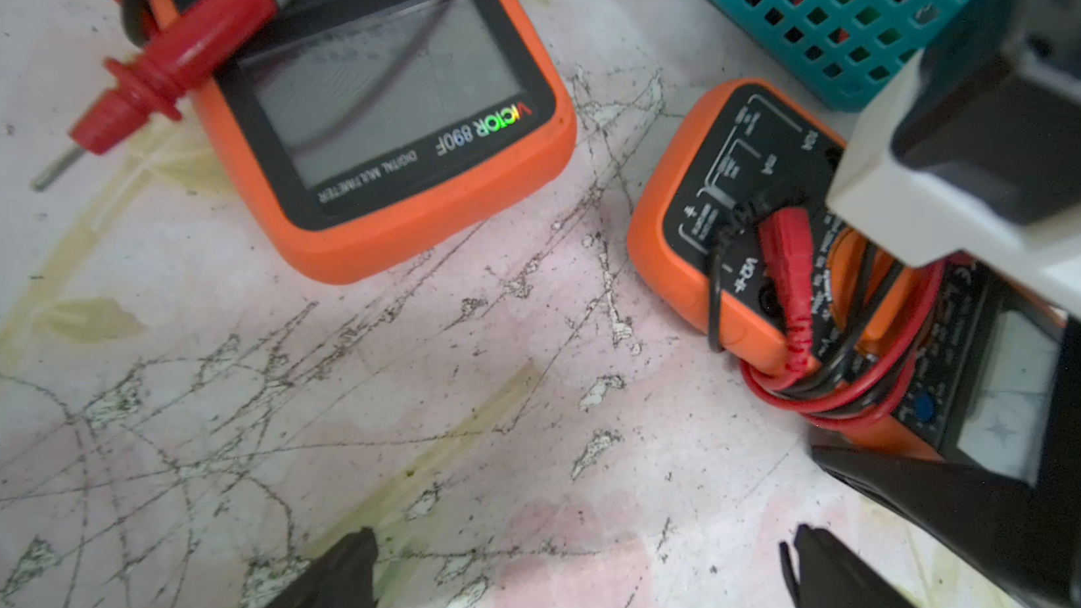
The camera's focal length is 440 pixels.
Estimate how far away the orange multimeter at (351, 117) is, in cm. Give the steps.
Real size ~ 7.8 cm
Edge pixels: (235, 184), (526, 18)
Size in the image = sqrt((526 - 235)**2 + (184 - 18)**2) = 335 px
Distance = focal length * real size / size in the image = 440 * 7.8 / 335 = 10.2 cm
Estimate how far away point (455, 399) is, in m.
0.142
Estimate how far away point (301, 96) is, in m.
0.101
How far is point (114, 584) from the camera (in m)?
0.113
